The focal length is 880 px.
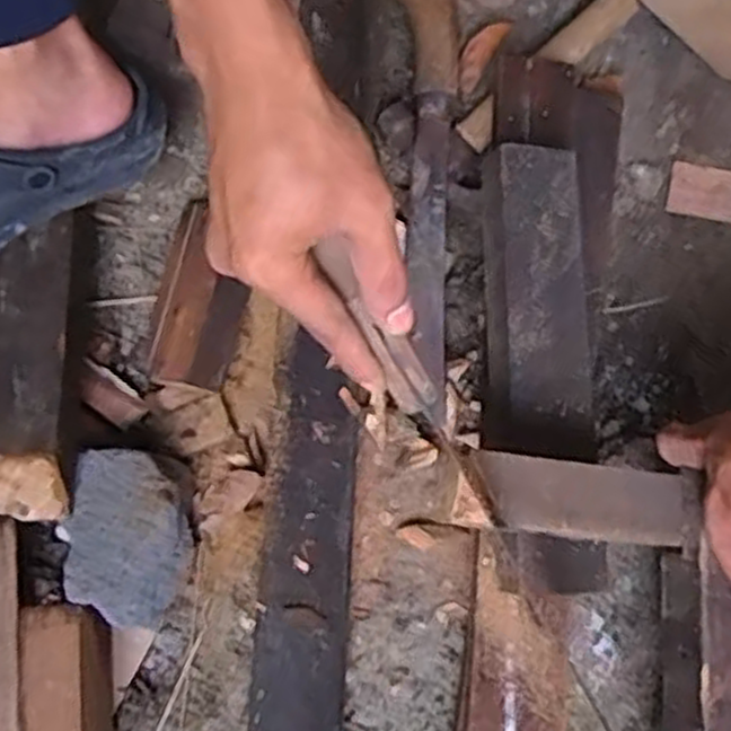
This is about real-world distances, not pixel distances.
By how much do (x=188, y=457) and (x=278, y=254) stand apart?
1.144ft

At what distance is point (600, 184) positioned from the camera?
0.636 meters

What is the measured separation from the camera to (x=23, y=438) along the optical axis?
0.572 metres

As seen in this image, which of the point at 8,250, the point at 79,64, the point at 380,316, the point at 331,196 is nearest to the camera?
the point at 331,196

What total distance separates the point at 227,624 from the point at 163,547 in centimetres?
8.1

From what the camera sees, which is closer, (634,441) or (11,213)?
(11,213)

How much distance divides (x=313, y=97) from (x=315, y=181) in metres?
0.034

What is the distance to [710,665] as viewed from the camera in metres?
0.462

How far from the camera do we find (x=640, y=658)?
0.620 m

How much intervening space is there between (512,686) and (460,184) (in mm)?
354

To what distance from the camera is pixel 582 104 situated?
0.638m

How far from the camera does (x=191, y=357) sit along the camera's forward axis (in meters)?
0.634

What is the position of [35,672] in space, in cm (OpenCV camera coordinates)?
(-20.9, 19.3, 57.5)

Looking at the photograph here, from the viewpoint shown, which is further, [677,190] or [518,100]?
[677,190]

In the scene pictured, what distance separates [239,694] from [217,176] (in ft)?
1.327

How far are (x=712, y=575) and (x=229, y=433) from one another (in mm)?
348

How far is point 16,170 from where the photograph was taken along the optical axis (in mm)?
565

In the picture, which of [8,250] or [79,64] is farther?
[8,250]

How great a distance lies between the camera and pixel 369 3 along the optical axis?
0.716 m

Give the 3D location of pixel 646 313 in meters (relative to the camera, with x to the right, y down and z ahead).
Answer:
(0.222, -0.043, 0.692)

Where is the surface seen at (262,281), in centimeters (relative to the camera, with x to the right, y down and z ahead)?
(-4.2, -3.4, 35.3)

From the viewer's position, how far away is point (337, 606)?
59.8cm

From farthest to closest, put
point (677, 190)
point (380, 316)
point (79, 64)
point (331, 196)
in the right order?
point (677, 190) → point (79, 64) → point (380, 316) → point (331, 196)
